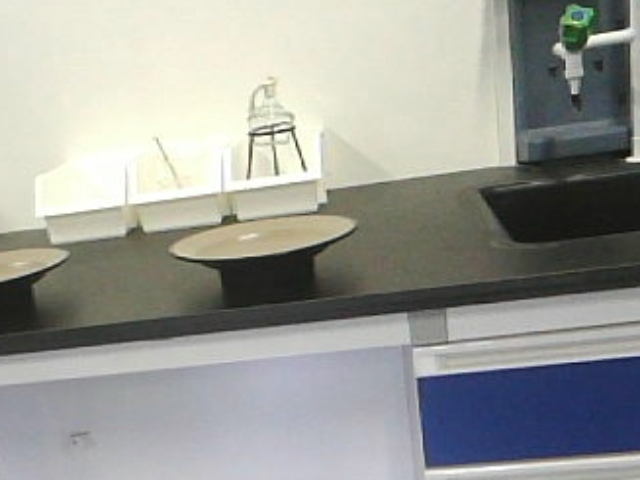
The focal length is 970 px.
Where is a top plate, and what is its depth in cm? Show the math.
Location: (271, 236)
Endpoints: (171, 250), (355, 226)
Size in pixels = sqrt((355 - 171)**2 + (250 - 226)**2) = 186 px
Real size ~ 21.8 cm
Depth = focal length * real size / size in pixels = 970 * 21.8 / 186 = 113.7 cm
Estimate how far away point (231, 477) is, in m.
1.539
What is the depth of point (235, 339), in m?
1.067
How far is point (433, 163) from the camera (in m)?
1.700
